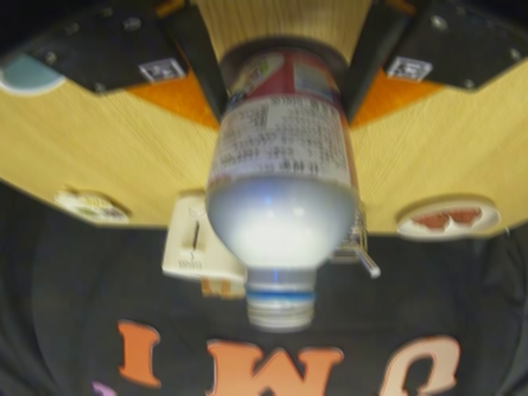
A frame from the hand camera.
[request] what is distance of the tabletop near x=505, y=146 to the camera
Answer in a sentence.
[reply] It's 23.0 centimeters away.
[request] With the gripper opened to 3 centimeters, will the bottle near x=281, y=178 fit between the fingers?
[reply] no
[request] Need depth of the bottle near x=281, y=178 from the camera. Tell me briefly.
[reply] 9.4 centimeters or so.
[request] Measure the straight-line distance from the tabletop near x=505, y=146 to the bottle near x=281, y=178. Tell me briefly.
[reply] Just about 31.1 centimeters.
